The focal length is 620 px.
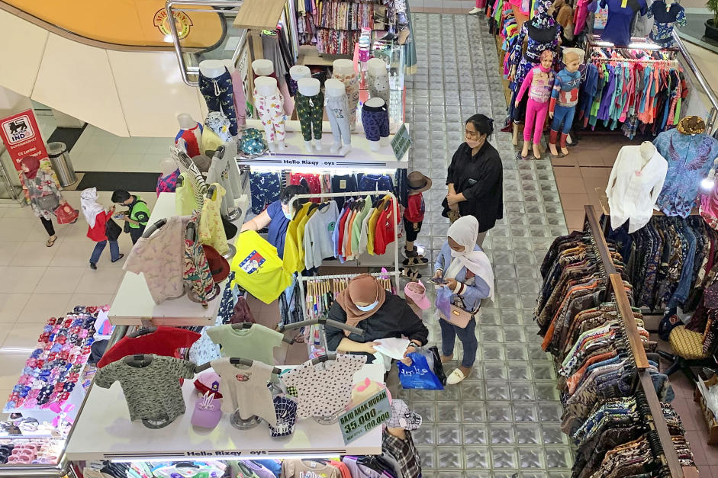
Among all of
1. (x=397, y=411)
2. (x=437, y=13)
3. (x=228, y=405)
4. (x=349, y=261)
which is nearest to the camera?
(x=228, y=405)

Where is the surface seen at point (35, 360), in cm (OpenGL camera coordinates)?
(-293, -110, -566)

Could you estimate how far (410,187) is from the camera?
21.0ft

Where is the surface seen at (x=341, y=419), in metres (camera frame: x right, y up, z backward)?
(-0.09, -0.90, -3.10)

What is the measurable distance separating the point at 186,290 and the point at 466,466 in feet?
9.32

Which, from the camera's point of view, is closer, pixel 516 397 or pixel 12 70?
pixel 516 397

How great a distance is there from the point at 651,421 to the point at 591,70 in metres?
5.47

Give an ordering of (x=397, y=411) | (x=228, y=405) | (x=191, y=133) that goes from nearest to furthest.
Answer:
(x=228, y=405)
(x=397, y=411)
(x=191, y=133)

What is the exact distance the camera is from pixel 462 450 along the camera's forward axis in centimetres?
516

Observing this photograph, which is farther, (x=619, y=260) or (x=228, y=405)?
(x=619, y=260)

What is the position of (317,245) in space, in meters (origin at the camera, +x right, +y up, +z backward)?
(-0.36, -0.06, -5.32)

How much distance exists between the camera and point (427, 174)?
26.9 ft

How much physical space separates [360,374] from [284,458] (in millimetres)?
586

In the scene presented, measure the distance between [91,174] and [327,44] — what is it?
4471mm

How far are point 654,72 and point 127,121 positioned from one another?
6.96 meters

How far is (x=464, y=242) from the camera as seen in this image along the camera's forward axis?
15.6 feet

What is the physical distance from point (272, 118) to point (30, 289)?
4.97 meters

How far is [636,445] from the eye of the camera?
3.87 m

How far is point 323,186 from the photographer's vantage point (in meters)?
5.37

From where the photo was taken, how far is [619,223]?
546cm

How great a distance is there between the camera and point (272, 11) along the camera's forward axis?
19.1ft

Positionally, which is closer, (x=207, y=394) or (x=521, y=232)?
(x=207, y=394)

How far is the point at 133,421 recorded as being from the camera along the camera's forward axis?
3.15 metres
